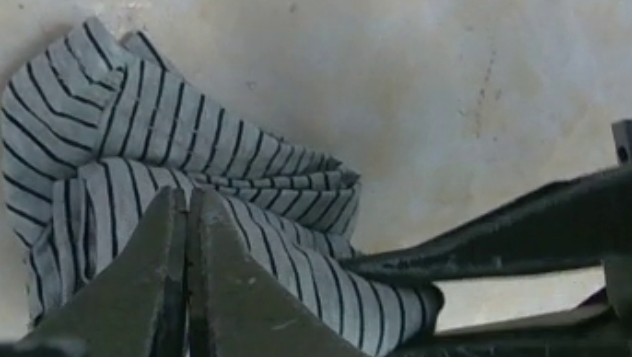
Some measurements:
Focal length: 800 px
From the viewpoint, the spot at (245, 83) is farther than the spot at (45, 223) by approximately 1.4 inches.
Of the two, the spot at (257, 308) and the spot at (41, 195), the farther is the spot at (41, 195).
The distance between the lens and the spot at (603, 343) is 6.9 inches.
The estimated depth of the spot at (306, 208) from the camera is 9.7 inches.
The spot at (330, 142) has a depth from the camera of 10.3 inches.
